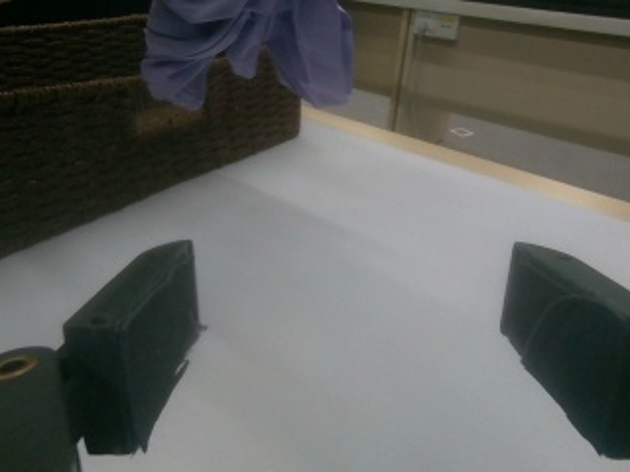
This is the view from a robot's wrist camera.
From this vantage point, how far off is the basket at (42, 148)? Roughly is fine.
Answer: 326 mm.
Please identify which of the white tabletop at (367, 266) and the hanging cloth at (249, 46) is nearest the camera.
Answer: The hanging cloth.
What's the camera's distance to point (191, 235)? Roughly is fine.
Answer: 369 mm.
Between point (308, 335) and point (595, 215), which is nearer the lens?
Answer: Point (308, 335).
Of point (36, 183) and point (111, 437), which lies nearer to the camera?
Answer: Point (111, 437).
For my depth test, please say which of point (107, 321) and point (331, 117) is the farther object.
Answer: Point (331, 117).
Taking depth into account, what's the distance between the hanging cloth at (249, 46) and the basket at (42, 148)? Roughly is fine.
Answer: 183 mm.
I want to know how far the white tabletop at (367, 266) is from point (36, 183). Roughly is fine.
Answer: 269 mm.
